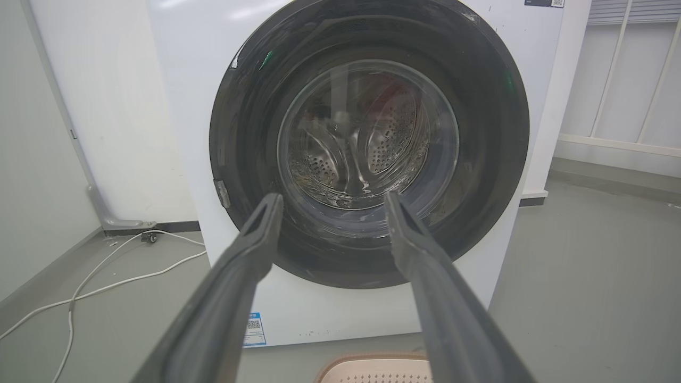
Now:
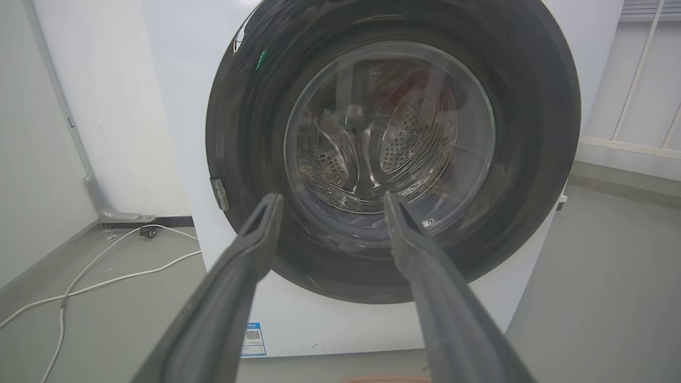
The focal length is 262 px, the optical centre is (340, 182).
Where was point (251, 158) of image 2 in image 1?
[250, 162]
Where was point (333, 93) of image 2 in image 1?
[321, 101]
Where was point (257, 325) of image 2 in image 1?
[257, 315]
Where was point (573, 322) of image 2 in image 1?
[551, 306]
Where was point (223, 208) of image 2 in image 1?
[225, 206]
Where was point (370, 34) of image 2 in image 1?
[348, 54]
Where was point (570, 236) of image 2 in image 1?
[551, 228]
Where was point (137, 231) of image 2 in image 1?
[139, 237]
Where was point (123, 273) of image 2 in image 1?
[126, 276]
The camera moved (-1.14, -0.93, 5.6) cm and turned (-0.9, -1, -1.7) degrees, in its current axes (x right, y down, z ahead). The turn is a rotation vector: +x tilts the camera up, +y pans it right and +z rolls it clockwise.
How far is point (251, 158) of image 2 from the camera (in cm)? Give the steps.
In image 1: (250, 162)
Lens distortion: small
Corrected for the turn = (250, 162) rotated by (0.9, 1, 1.7) degrees = (256, 155)
Disparity in x = 256 - 251 = 5 px, too small to triangulate
Depth ≈ 35.5 cm
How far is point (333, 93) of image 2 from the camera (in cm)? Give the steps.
In image 1: (321, 101)
Lens distortion: small
Corrected for the turn = (321, 101) rotated by (0.9, 1, 1.7) degrees = (328, 96)
Disparity in x = 328 - 333 = -5 px, too small to triangulate
Depth ≈ 37.3 cm
